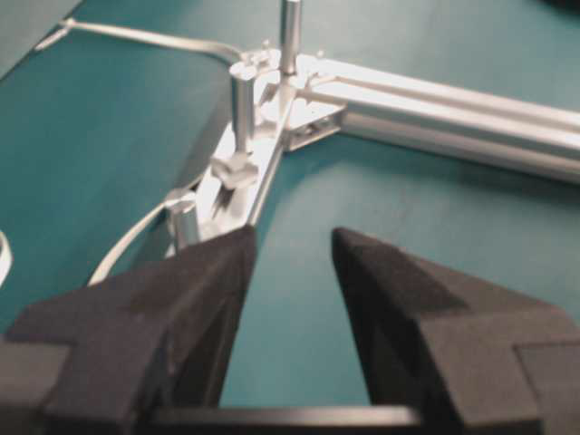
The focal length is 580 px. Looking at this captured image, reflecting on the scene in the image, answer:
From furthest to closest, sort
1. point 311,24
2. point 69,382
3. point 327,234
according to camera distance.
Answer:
point 311,24 → point 327,234 → point 69,382

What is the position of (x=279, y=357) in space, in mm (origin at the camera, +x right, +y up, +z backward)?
(0, -66, -266)

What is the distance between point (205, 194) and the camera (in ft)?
0.93

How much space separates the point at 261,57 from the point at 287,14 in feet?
0.12

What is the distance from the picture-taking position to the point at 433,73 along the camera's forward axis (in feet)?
1.30

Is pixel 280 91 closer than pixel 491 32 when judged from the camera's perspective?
Yes

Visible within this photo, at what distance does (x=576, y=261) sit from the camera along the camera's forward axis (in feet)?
1.01

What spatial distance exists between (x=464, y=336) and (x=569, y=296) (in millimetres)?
243

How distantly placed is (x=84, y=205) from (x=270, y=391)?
0.472ft

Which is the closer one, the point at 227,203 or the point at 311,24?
the point at 227,203

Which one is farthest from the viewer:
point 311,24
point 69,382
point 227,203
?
point 311,24

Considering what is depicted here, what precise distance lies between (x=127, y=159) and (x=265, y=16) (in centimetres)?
16.7

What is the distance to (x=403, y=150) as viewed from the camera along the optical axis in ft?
1.15

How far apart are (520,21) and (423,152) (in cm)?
17.5

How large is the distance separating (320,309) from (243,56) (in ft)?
0.54

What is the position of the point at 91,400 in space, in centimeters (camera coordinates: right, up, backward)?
(-3.0, -2.9, -9.0)

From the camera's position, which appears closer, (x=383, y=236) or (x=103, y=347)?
(x=103, y=347)

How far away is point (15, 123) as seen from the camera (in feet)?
1.14

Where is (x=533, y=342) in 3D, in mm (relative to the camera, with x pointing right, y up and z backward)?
(39, -20, -88)

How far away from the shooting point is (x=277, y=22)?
1.390 feet

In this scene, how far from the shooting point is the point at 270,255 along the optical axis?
0.985 ft

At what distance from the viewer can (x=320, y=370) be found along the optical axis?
0.865 ft

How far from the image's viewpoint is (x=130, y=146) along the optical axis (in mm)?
341
